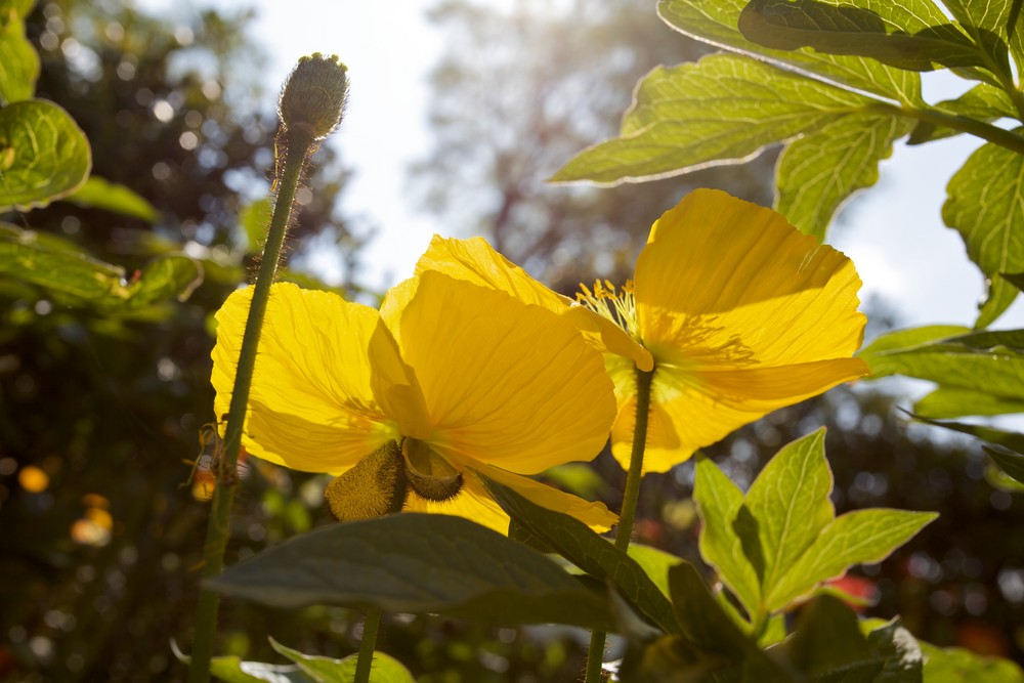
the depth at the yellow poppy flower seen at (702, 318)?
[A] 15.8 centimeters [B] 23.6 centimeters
[B]

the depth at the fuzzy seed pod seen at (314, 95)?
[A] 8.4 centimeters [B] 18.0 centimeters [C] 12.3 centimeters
[B]

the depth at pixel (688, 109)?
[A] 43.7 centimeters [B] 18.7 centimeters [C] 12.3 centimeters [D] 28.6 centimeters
[D]

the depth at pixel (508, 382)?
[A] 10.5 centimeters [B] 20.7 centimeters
[B]

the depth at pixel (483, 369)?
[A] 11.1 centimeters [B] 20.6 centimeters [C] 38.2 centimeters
[B]

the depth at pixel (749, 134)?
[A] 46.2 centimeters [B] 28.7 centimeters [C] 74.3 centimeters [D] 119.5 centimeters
[B]

